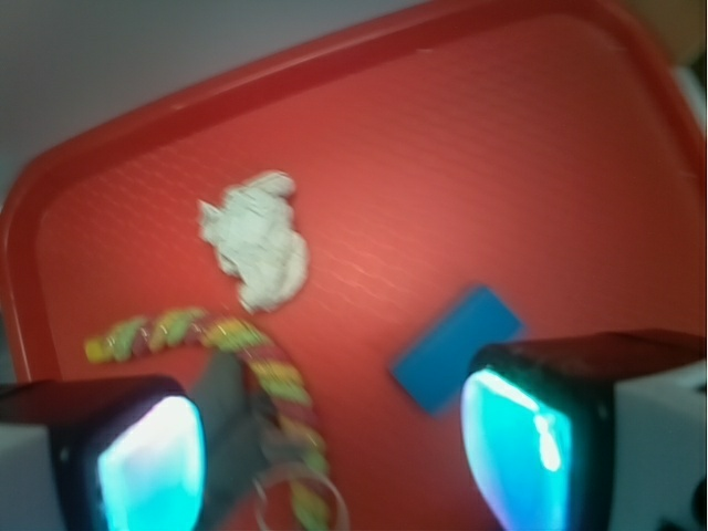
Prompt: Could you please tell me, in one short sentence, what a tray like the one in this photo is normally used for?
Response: It is normally used for carrying or holding items such as food and drinks.

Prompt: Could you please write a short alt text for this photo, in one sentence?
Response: A robot gripper hovers over a tray holding a crumpled white scrap, a rectangular block, a twisted multicoloured item and a grey object.

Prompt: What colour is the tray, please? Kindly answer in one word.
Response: Red

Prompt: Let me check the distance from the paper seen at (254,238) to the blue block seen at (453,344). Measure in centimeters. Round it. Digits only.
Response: 11

